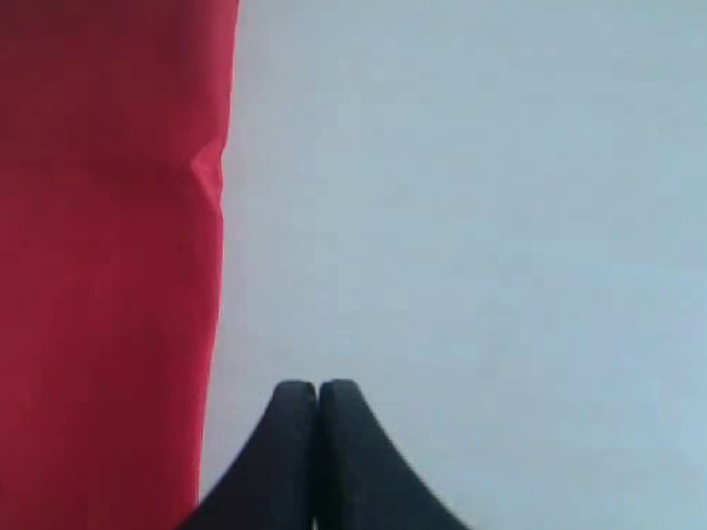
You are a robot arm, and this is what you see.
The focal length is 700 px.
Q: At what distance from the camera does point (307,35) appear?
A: 26.5 centimetres
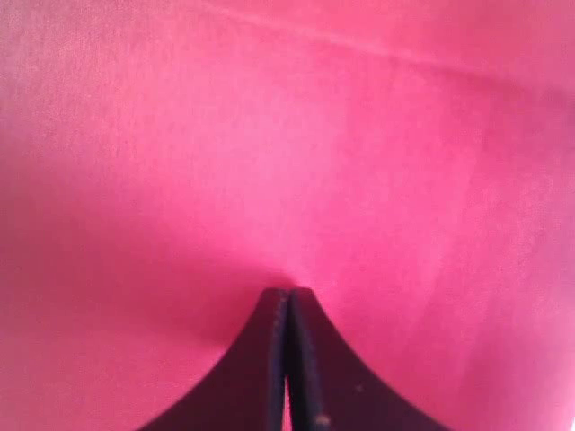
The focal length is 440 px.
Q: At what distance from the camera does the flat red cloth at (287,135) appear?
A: 10.9 centimetres
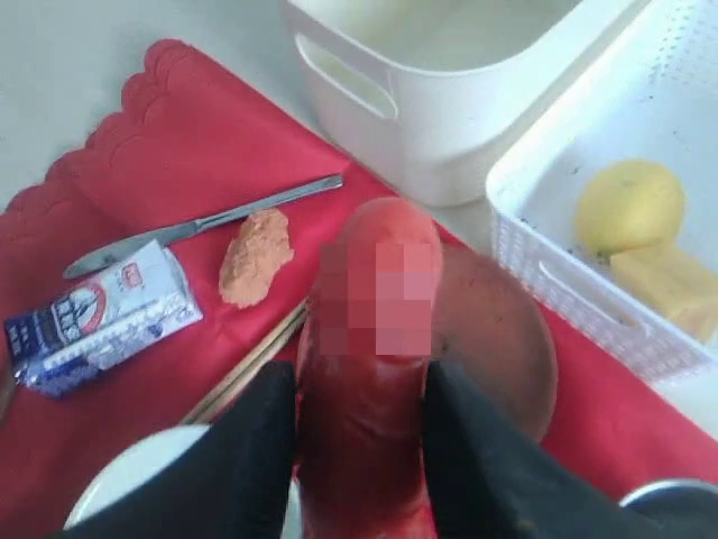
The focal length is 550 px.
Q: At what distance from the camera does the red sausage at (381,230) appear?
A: 10.6 centimetres
